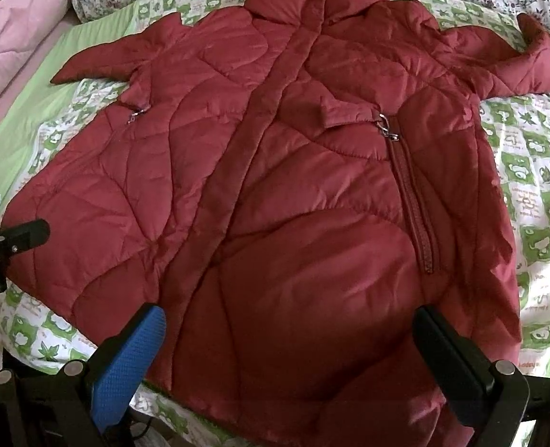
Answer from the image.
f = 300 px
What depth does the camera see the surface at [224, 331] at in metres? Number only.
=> 0.184
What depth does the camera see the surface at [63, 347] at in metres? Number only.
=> 0.224
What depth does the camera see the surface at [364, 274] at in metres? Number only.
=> 0.160
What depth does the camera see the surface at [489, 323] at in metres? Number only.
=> 0.115
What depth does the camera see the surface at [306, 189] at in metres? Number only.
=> 0.223
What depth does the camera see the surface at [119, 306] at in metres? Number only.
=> 0.217
